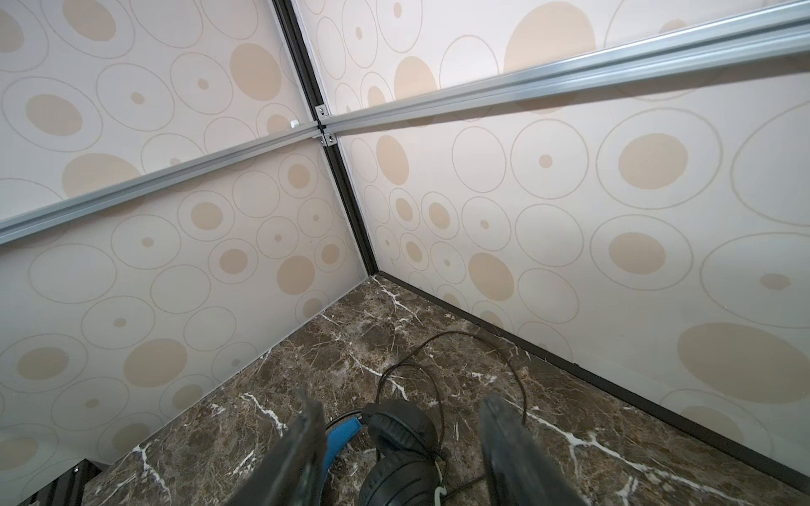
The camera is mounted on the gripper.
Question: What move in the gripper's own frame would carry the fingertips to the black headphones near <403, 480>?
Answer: Travel 0 centimetres to the right, 27 centimetres down and 11 centimetres forward.

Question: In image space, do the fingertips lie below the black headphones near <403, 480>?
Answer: No.

